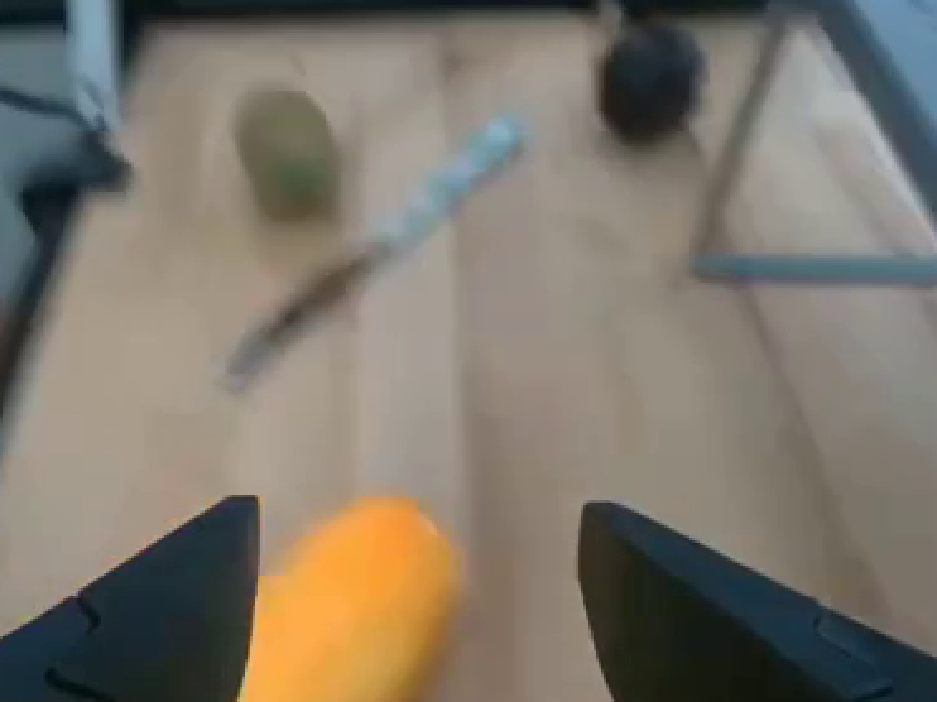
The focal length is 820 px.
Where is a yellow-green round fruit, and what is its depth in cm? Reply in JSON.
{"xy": [284, 132], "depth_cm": 40.2}
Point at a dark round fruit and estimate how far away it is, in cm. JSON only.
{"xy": [650, 79], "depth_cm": 42.4}
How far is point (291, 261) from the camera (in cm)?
40.7
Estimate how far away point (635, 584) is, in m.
0.09
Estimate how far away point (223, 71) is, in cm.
52.1
